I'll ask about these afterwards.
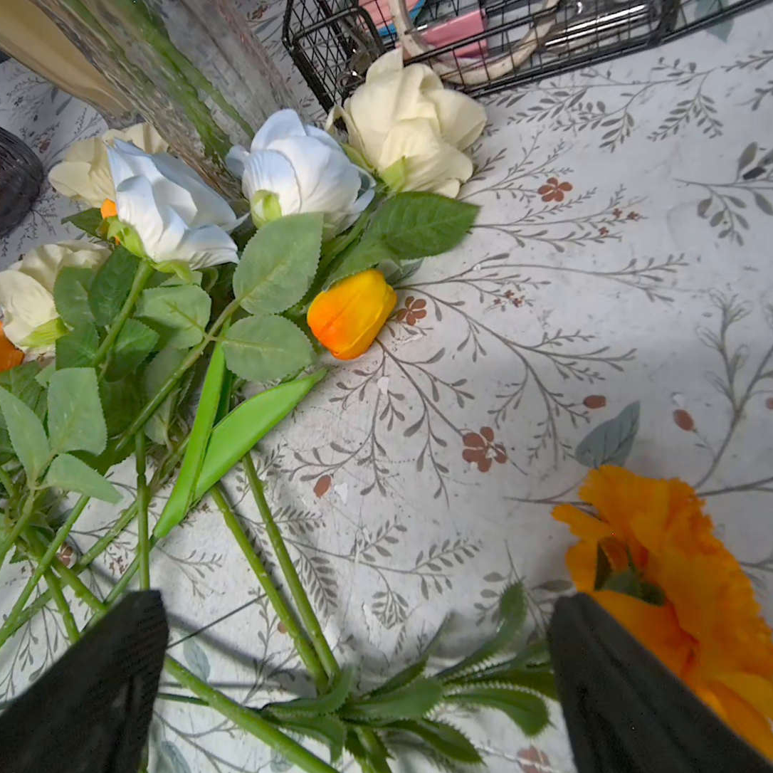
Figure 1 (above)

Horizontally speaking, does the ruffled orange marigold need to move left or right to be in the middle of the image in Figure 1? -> Left.
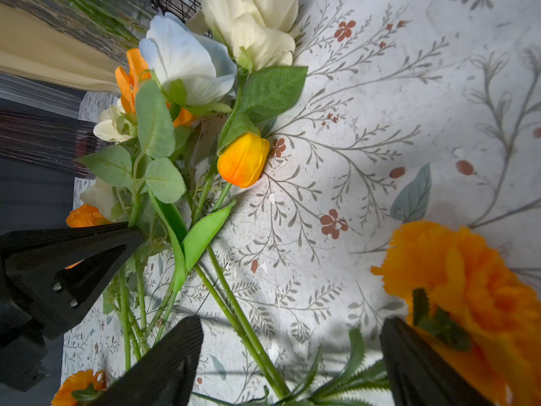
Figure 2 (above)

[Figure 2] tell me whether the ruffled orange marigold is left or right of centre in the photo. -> Left.
